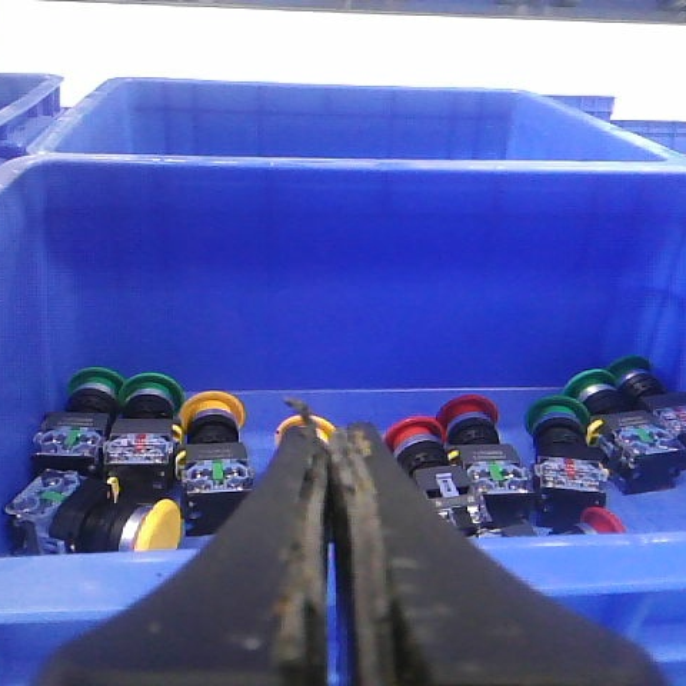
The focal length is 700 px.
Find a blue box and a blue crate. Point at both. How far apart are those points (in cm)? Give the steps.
Blue box: at (363, 279), depth ≈ 44.5 cm
Blue crate: at (150, 117), depth ≈ 71.0 cm
Gap in the image plane ≈ 26.6 cm
Depth gap = 71.0 − 44.5 = 26.5 cm
Straight-line distance = √(gap in the image plane² + depth gap²) = √(26.6² + 26.5²) = 37.5 cm
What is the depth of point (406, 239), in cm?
43.6
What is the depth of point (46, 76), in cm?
67.7
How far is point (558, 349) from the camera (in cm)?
48.2
